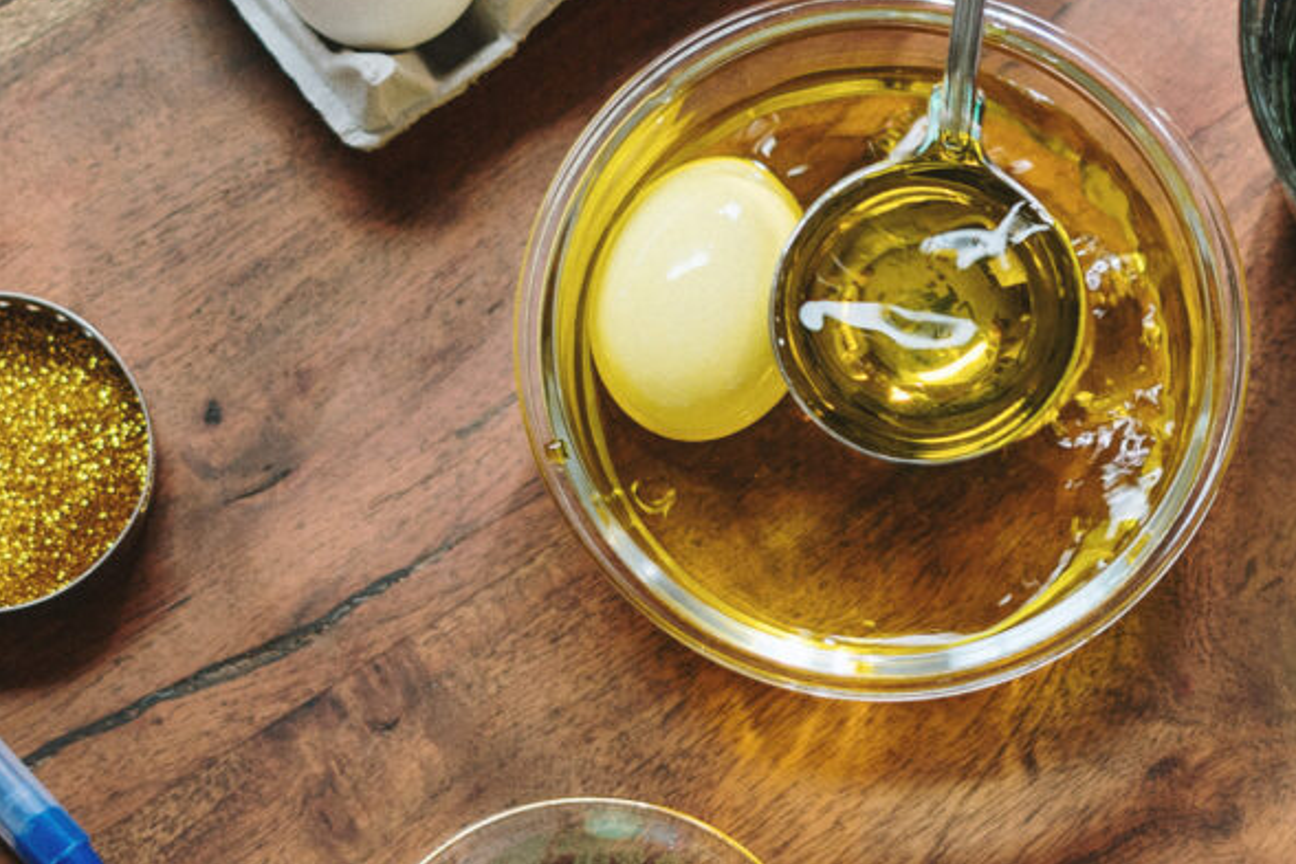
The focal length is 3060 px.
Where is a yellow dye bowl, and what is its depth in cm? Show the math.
Position in the image: (826, 506)
Edges: (665, 627), (1136, 100)
Span in pixels = sqrt((1136 - 665)^2 + (627 - 100)^2) = 707 px
Physical span: about 14.1 cm
Depth = focal length * physical span / span in pixels = 3060 * 14.1 / 707 = 61.0 cm
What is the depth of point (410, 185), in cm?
61.4
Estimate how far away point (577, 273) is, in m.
0.606
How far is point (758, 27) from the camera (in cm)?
60.8
